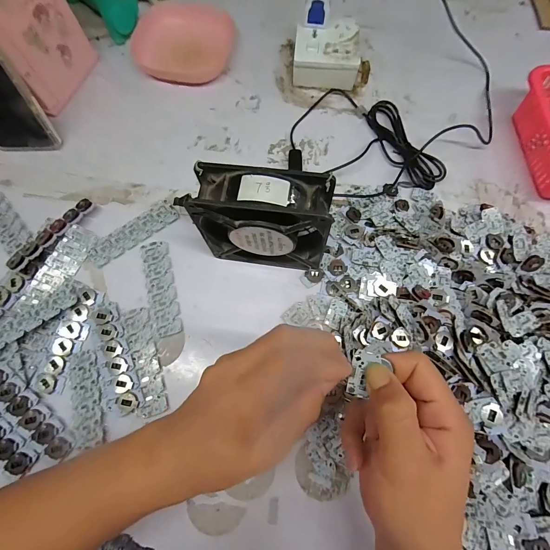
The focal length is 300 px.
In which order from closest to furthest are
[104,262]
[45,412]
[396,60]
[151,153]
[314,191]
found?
[314,191]
[45,412]
[104,262]
[151,153]
[396,60]

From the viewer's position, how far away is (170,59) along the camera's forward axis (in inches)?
17.13

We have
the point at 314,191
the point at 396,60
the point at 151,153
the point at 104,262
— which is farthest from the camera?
the point at 396,60

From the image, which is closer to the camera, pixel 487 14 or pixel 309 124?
pixel 309 124

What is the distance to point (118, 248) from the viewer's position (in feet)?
1.14

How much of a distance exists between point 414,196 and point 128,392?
0.39 m

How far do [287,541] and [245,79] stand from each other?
55.0 cm

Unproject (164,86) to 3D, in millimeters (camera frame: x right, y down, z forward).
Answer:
(-160, -275, 439)

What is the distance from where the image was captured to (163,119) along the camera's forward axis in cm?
42.3

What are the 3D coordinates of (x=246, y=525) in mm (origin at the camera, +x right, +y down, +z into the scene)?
(-25, 223, 269)

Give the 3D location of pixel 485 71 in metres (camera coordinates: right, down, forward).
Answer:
(0.307, -0.296, 0.440)

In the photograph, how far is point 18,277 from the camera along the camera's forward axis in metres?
0.33

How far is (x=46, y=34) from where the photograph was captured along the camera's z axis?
14.57 inches

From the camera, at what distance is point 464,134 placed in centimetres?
40.0

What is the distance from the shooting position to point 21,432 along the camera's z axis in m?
0.28

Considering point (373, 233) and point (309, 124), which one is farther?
point (309, 124)

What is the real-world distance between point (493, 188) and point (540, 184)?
5.1cm

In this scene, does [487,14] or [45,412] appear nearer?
[45,412]

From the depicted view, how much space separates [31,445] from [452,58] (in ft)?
2.31

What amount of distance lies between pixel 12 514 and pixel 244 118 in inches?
17.62

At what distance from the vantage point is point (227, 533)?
0.27 metres

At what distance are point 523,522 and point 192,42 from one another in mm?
660

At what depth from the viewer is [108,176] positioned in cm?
38.5
